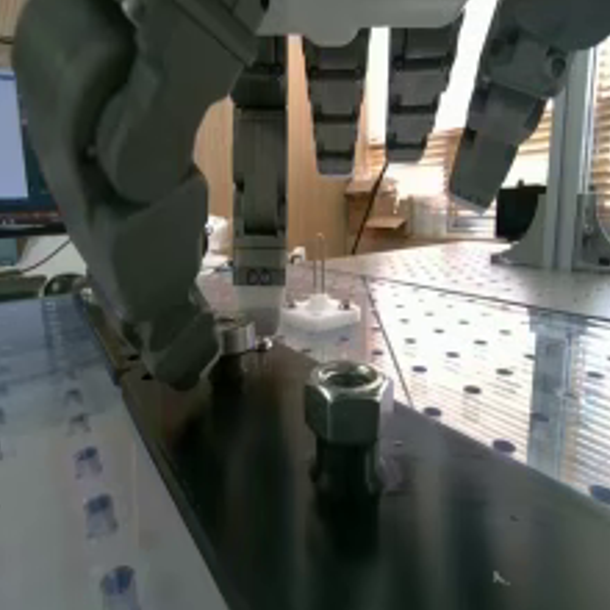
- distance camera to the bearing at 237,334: 0.132 meters.
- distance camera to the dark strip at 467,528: 0.073 meters.
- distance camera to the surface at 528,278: 0.345 meters.
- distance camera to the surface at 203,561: 0.077 meters.
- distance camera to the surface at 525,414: 0.124 meters.
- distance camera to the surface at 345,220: 3.461 meters.
